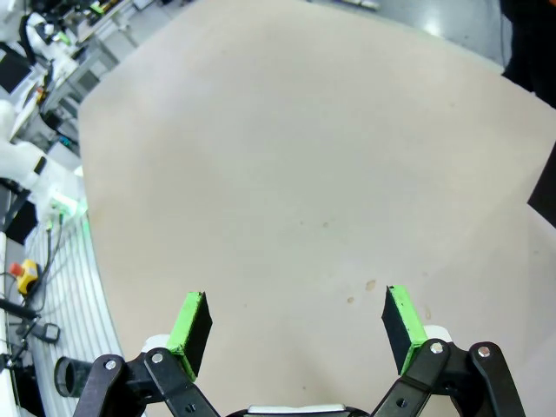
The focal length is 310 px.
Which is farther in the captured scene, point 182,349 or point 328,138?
point 328,138

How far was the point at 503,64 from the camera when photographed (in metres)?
1.333

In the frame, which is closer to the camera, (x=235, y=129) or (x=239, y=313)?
(x=239, y=313)

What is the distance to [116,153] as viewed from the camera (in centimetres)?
56.6

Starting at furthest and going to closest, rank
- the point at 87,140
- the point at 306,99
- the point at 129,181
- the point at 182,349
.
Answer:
the point at 87,140, the point at 129,181, the point at 306,99, the point at 182,349

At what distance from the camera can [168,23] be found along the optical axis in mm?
831

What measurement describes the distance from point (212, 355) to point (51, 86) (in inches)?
92.88

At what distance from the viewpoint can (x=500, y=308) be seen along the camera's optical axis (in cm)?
21.6

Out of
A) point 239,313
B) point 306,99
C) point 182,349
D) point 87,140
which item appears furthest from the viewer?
point 87,140

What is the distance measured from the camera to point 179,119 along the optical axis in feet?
1.709

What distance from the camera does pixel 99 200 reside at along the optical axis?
52.0cm

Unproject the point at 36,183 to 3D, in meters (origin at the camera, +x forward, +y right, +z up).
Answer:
(0.681, -0.662, 0.087)

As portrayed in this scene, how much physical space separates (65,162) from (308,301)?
252.1 cm

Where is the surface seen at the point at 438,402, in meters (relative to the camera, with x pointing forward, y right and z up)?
(0.205, 0.132, -0.155)

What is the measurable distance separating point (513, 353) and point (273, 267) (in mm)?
250

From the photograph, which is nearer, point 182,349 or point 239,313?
point 182,349

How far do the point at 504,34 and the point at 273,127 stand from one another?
2.091 meters

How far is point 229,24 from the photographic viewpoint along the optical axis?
0.636m

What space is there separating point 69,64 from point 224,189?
82.85 inches

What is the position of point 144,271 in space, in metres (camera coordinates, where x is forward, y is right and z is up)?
(0.395, -0.180, -0.075)

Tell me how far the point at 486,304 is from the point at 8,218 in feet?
8.460

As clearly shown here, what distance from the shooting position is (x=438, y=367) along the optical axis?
3.06 inches

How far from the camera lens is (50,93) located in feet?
5.511
